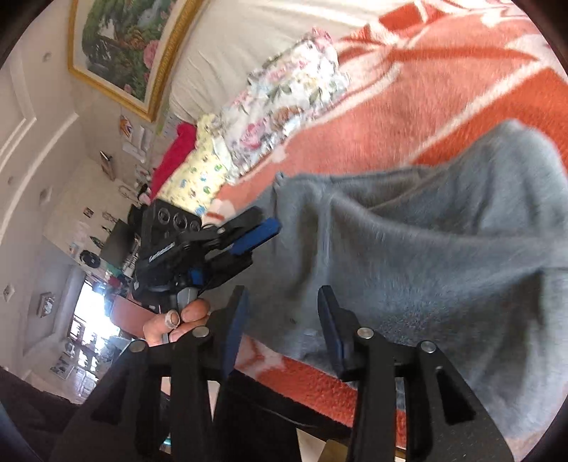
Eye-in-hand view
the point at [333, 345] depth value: 8 cm.
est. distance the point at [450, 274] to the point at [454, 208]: 4 cm.
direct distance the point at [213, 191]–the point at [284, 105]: 34 cm.
